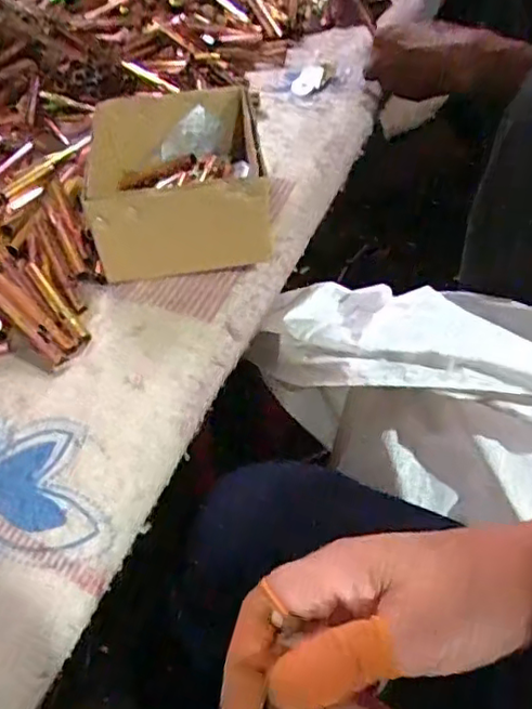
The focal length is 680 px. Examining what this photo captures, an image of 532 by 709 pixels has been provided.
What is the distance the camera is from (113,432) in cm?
41.2

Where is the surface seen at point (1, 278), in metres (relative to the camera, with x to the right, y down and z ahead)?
(-0.187, -0.054, 0.479)

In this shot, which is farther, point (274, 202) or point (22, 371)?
point (274, 202)

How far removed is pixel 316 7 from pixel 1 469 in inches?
29.96

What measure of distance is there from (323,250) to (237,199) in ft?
1.857

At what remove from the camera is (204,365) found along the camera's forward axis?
462 mm

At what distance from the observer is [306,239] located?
582mm

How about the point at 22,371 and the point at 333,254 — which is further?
the point at 333,254

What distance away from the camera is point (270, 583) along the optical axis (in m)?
0.273

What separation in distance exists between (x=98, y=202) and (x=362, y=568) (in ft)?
1.045

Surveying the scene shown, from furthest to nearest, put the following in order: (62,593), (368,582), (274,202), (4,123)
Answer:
(4,123) → (274,202) → (62,593) → (368,582)

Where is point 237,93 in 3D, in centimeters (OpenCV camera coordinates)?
(-2.4, -22.6, 57.8)

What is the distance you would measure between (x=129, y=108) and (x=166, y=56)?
153 millimetres

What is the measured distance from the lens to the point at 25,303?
0.467 m

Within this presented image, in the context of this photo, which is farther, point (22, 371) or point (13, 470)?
point (22, 371)

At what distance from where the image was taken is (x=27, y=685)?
0.327 metres

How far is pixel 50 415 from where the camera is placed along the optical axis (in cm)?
41.0

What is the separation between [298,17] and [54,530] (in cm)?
74.5

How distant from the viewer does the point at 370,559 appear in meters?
0.268

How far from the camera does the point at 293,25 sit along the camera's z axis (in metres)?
0.853

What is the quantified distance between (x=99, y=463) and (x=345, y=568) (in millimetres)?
183

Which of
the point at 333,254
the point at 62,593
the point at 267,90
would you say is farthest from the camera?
the point at 333,254

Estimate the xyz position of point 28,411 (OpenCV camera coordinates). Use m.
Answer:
(-0.143, 0.034, 0.411)
